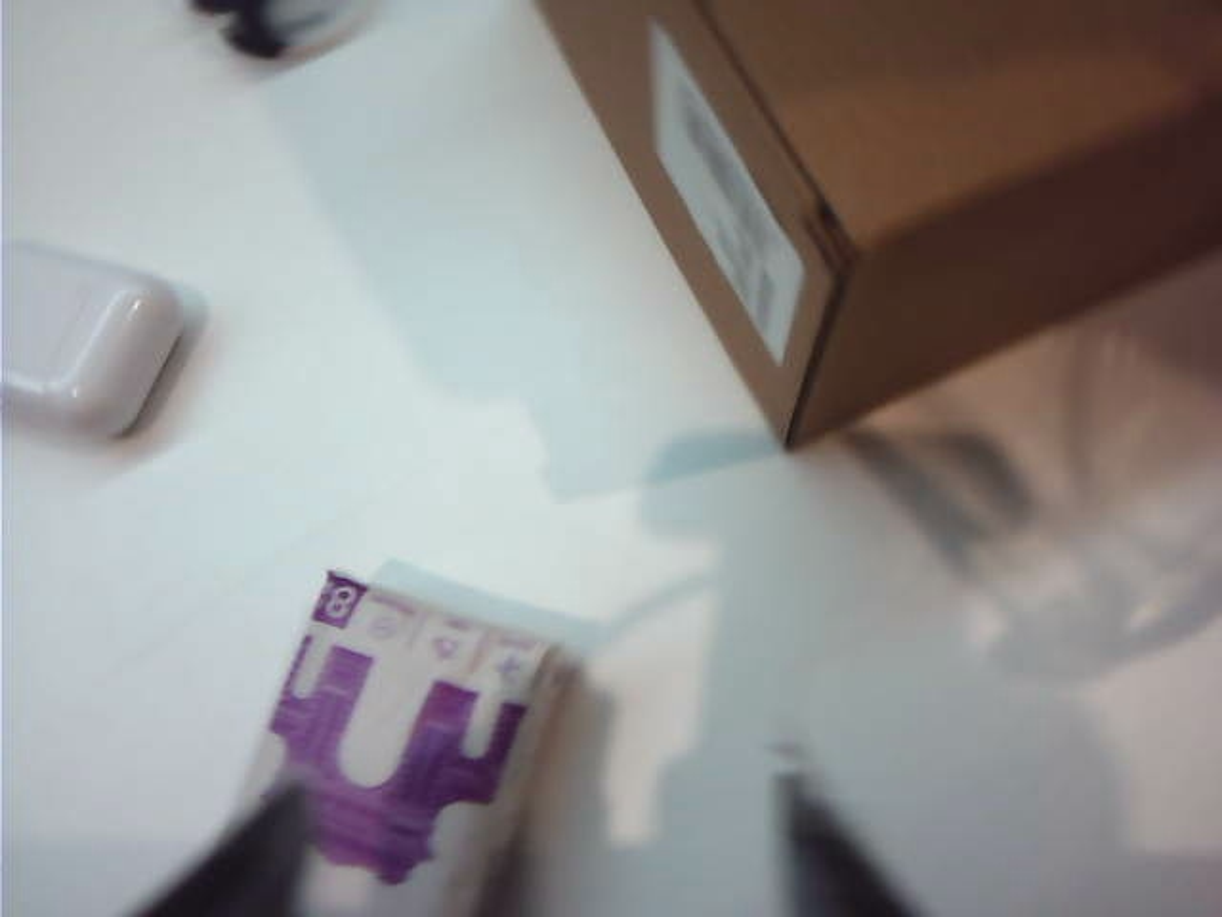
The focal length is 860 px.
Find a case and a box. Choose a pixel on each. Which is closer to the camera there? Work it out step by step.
Case: at (81, 341), depth ≈ 21.5 cm
Box: at (917, 170), depth ≈ 12.9 cm
Compare the depths: 12.9 < 21.5
Answer: box
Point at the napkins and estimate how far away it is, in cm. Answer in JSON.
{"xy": [413, 746], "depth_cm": 16.1}
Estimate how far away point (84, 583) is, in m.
0.214
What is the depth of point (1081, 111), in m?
0.131
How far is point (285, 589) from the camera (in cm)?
20.9
